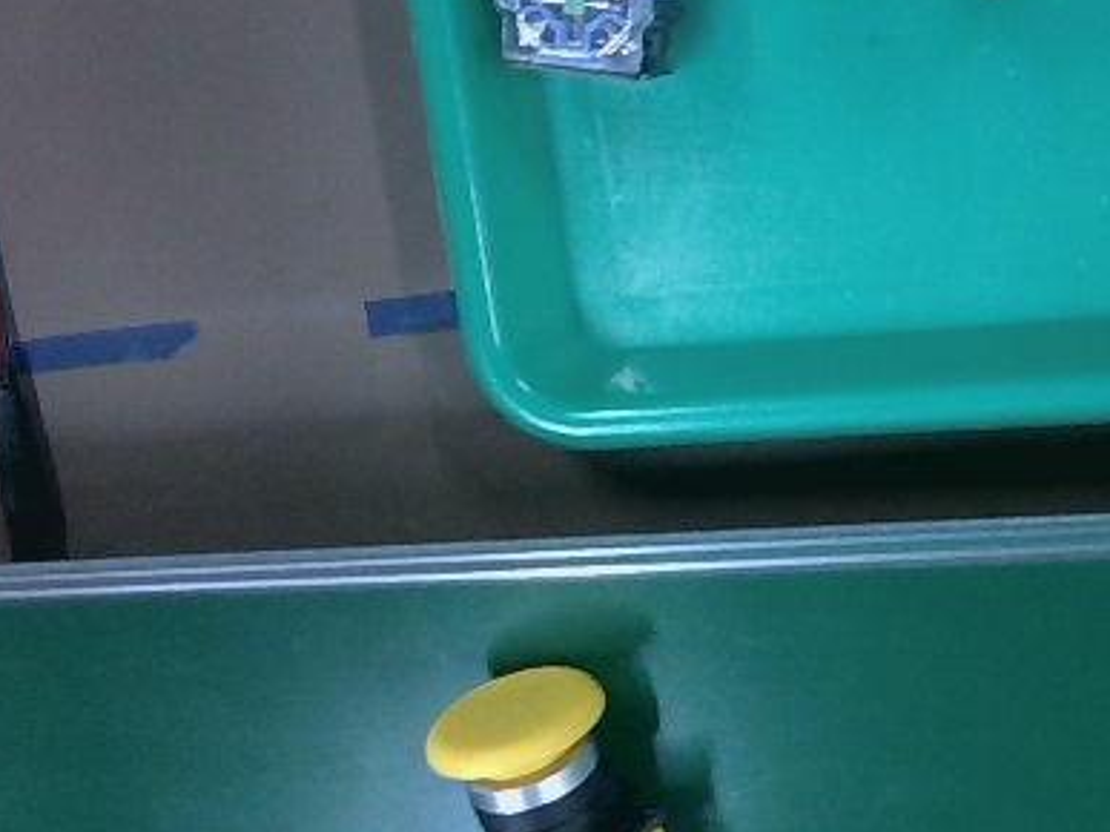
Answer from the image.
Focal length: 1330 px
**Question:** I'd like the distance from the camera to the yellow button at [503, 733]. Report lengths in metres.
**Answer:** The yellow button at [503, 733] sits about 0.258 m away.

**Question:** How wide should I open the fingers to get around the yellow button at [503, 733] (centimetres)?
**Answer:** I'd estimate 2.1 cm.

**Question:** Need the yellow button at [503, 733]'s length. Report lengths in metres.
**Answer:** Somewhere around 0.035 m.

